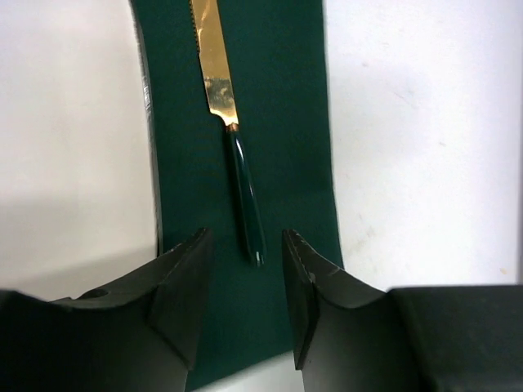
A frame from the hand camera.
Along the camera's depth axis, the placemat @ x=286, y=98 relative to the plate @ x=66, y=122 is farther.
With respect to the placemat @ x=286, y=98, the fingertips show up on the left side of the frame.
Carrying the placemat @ x=286, y=98 to the plate @ x=66, y=122 means a horizontal move to the left in the frame.
